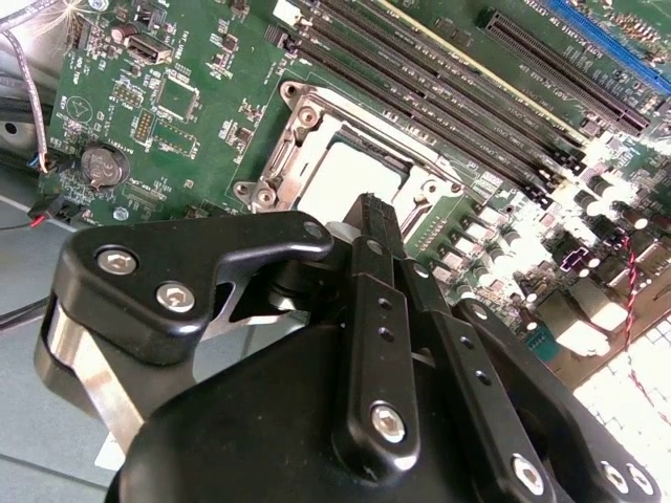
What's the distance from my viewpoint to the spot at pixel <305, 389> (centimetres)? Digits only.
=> 7.2
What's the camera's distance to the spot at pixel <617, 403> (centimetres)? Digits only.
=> 20.8
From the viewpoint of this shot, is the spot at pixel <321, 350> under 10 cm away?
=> Yep
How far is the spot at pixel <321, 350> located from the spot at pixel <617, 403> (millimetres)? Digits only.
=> 201
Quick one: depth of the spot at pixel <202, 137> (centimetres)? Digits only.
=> 20.2
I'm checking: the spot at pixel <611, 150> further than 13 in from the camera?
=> Nope
